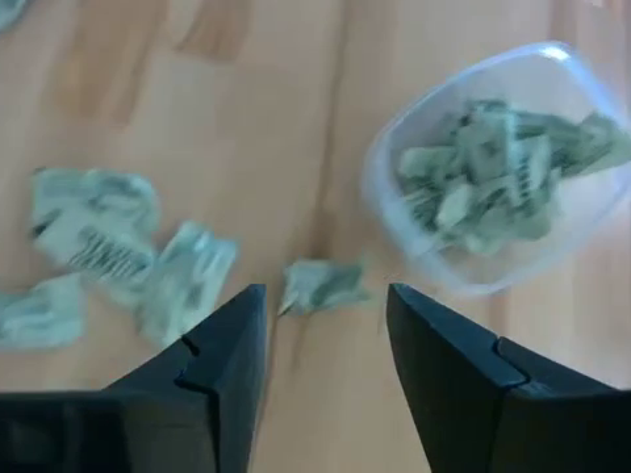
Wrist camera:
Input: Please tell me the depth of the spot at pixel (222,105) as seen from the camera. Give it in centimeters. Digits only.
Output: 22.0
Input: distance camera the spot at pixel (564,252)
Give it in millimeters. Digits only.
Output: 264
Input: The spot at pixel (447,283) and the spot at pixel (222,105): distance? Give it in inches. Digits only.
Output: 5.5
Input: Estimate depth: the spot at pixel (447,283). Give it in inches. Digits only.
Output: 7.4
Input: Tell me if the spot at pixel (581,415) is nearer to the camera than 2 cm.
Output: no
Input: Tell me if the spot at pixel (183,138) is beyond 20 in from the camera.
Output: no
